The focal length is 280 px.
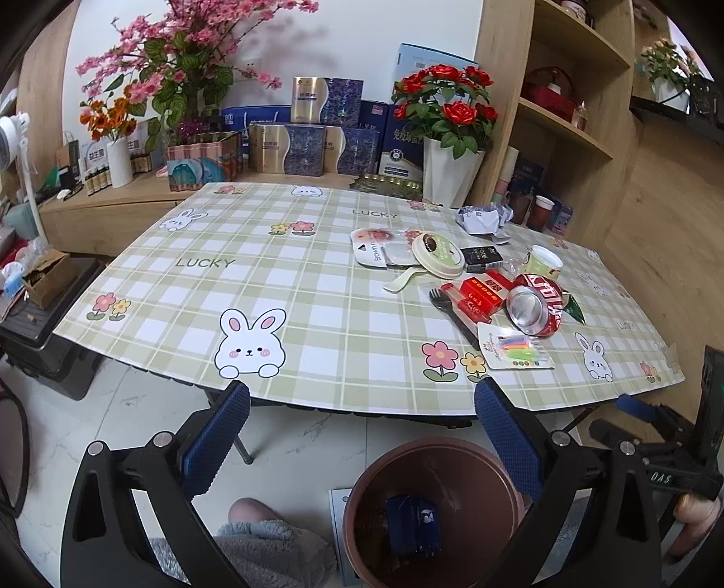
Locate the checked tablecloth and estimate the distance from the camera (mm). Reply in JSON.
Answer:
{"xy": [280, 289], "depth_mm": 328}

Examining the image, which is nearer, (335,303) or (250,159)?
(335,303)

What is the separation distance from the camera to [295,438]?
645 millimetres

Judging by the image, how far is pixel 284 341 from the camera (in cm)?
27.0

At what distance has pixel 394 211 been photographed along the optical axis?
56.9 centimetres

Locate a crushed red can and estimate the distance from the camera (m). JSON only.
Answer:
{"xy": [536, 305], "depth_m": 0.302}

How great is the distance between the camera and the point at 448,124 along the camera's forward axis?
1.789 ft

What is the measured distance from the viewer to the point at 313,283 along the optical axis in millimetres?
346

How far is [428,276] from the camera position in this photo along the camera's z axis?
1.303 ft

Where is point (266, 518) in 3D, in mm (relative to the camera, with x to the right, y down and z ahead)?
(-188, 436, 406)

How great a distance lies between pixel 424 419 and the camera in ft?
0.768

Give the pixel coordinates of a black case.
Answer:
[50, 335]

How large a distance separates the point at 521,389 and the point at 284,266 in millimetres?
331

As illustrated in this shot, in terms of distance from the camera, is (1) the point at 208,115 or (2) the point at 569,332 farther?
(1) the point at 208,115

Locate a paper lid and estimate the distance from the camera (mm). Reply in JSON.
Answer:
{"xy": [437, 253], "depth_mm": 394}

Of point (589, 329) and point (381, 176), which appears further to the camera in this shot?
point (381, 176)

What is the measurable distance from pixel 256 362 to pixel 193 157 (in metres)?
0.676

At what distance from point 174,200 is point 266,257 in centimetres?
54.2

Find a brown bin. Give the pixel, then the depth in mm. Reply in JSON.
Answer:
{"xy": [434, 510], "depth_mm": 439}

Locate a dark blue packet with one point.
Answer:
(414, 524)

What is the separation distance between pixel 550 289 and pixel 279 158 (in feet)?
2.642

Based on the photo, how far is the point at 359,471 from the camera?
1.971ft

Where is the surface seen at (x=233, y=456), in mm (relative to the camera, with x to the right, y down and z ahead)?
(-320, 392, 570)
